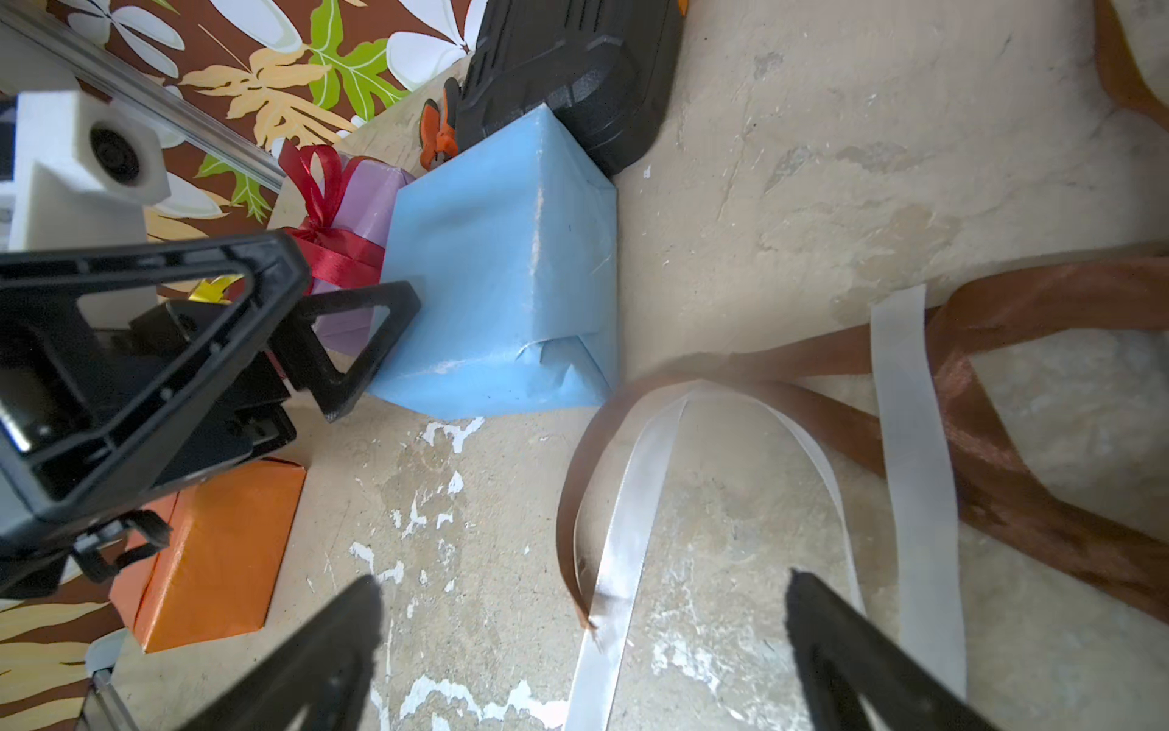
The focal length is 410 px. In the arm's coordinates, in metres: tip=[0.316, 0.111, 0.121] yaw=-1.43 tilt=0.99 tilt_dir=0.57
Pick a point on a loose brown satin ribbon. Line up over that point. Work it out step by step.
Loose brown satin ribbon: at (1011, 455)
Spot straight below the gripper: (716, 576)
Gap right in the image ≈ 0.104 m
Gap up in the image ≈ 0.038 m
Image right, in the arm's axes = (cos(yaw), sin(yaw)) = (cos(-1.43), sin(-1.43)) = (0.140, -0.990)
Image up, in the arm's axes = (-sin(yaw), cos(yaw)) = (0.990, 0.140)
Move = gap right × image right + gap up × image up = 0.104 × (0.140, -0.990) + 0.038 × (0.990, 0.140) = (0.052, -0.098) m
Target = tip + move = (0.316, 0.111) + (0.052, -0.098) = (0.368, 0.013) m
Length of the move = √(0.052² + (-0.098)²) = 0.111 m
Already lined up (within 0.02 m)? 0.111 ≥ 0.02, so no
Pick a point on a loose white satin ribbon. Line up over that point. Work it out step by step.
Loose white satin ribbon: at (633, 505)
Spot straight below the gripper: (716, 576)
Gap right in the image ≈ -0.038 m
Gap up in the image ≈ 0.030 m
Image right, in the arm's axes = (cos(yaw), sin(yaw)) = (cos(-1.43), sin(-1.43)) = (0.140, -0.990)
Image up, in the arm's axes = (-sin(yaw), cos(yaw)) = (0.990, 0.140)
Move = gap right × image right + gap up × image up = -0.038 × (0.140, -0.990) + 0.030 × (0.990, 0.140) = (0.024, 0.042) m
Target = tip + move = (0.316, 0.111) + (0.024, 0.042) = (0.340, 0.153) m
Length of the move = √(0.024² + 0.042²) = 0.048 m
Already lined up (within 0.02 m)? 0.048 ≥ 0.02, so no
